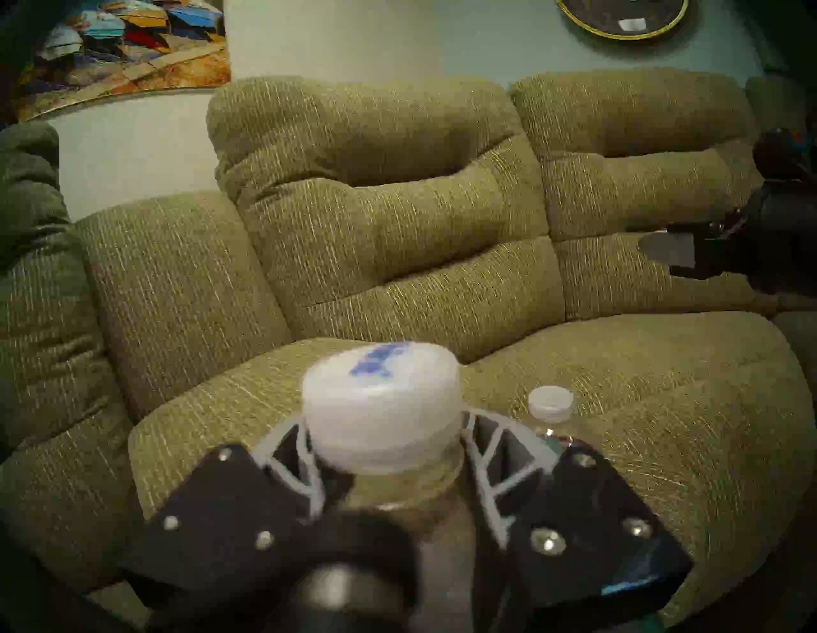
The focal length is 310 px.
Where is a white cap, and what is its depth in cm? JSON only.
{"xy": [549, 403], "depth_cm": 18.1}
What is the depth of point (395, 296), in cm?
59.6
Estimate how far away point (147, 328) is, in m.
0.425
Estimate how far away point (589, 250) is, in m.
0.716
